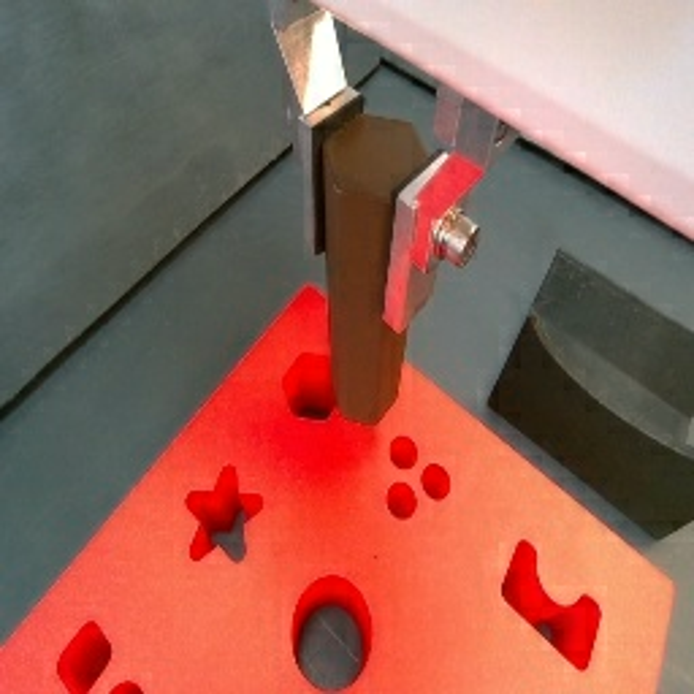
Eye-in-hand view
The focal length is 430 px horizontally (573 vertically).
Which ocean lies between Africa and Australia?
The Indian Ocean lies between Africa and Australia.

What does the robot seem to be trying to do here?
It seems to be fitting the held piece into a matching hole in the board.

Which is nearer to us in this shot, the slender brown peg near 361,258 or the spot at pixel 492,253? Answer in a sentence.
Between the slender brown peg near 361,258 and the spot at pixel 492,253, the one that comes first in depth is the slender brown peg near 361,258.

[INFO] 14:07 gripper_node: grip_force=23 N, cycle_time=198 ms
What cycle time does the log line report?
198 ms

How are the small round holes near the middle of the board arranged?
Three in a triangular cluster

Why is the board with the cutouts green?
It isn't green; it's red.

